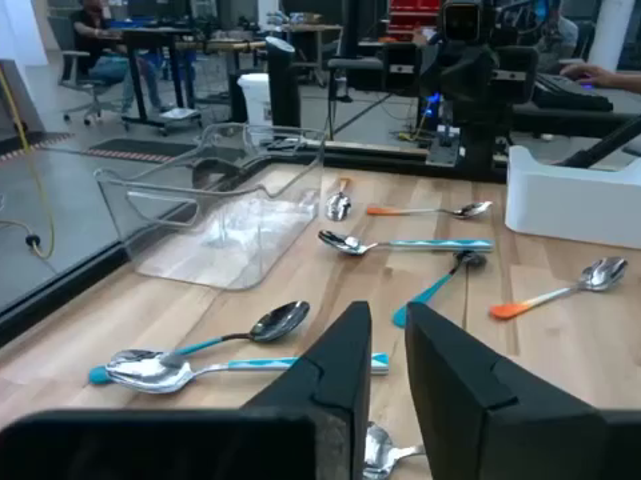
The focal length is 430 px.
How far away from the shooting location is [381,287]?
43.2cm

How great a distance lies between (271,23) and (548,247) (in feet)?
17.223

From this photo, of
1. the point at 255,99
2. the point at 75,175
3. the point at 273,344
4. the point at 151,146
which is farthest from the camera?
the point at 151,146

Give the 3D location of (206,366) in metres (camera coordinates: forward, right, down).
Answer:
(0.338, -0.087, 0.097)

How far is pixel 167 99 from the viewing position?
4.858m

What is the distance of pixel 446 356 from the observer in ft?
0.243

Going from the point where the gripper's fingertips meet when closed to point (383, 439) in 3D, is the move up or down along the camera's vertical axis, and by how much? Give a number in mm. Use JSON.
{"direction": "down", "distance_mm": 102}

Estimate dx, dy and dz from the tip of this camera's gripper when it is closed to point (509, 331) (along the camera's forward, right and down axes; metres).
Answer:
(0.255, 0.146, 0.059)

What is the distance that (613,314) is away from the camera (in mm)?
380

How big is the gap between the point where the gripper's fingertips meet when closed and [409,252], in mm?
397

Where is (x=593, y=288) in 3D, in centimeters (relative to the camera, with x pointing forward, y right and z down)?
(41.5, 27.5, 4.9)

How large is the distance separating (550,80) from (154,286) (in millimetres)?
1102

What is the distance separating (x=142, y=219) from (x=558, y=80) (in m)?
1.113

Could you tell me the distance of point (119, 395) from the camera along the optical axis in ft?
1.025

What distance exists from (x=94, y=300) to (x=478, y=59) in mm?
474

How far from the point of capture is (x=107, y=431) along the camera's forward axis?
0.036 m

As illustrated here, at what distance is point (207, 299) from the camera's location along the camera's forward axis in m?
0.420

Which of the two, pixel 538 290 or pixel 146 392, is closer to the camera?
pixel 146 392

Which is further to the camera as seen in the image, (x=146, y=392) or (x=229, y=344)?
(x=229, y=344)

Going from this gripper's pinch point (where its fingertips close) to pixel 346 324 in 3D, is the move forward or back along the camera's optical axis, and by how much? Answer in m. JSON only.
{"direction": "back", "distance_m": 0.018}

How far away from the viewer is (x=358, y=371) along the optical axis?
0.224 feet

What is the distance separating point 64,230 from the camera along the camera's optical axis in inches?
102.15

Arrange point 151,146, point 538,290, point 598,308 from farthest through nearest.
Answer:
point 151,146 > point 538,290 > point 598,308

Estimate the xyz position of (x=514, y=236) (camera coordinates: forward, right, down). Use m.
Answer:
(0.524, 0.243, -0.004)

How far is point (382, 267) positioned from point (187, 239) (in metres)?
0.200

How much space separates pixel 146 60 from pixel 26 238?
261.5 centimetres
